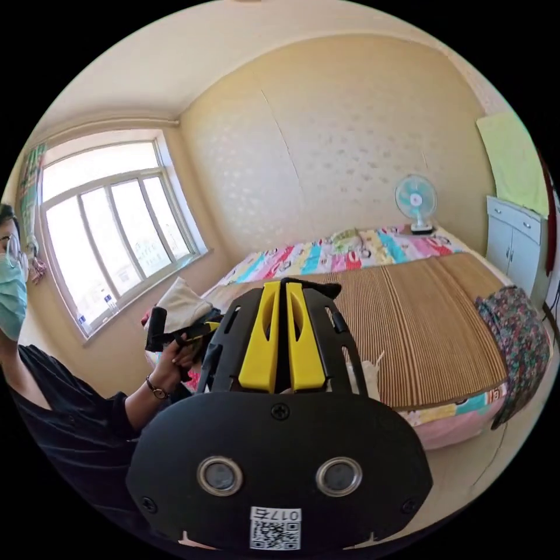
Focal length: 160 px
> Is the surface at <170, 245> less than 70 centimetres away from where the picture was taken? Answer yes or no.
No
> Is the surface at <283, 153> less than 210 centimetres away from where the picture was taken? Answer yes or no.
Yes
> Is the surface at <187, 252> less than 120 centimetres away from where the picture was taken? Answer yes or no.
No
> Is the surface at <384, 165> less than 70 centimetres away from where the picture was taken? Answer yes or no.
No
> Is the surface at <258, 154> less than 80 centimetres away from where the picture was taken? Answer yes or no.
No
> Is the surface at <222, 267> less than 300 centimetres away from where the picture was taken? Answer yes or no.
Yes
